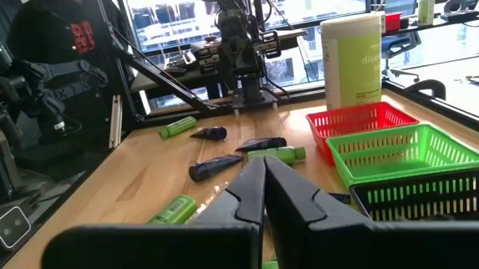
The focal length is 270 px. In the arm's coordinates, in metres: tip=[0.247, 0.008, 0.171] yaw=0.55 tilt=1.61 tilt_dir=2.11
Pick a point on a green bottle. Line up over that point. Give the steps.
Green bottle: at (290, 154)
Going straight down, the gripper lands: below the image
Error right in the image ≈ 0.043 m
Error up in the image ≈ 0.310 m
Image right, in the arm's axes = (cos(yaw), sin(yaw)) = (cos(0.55), sin(0.55)) = (0.853, 0.523)
Image up, in the arm's axes = (-sin(yaw), cos(yaw)) = (-0.523, 0.853)
Move = error right × image right + error up × image up = 0.043 × (0.853, 0.523) + 0.310 × (-0.523, 0.853) = (-0.125, 0.287) m
Goal = tip + move = (0.247, 0.008) + (-0.125, 0.287) = (0.122, 0.295) m
Length of the move = √((-0.125)² + 0.287²) = 0.313 m
Lined up before moving (within 0.02 m)? 0.313 ≥ 0.02, so no
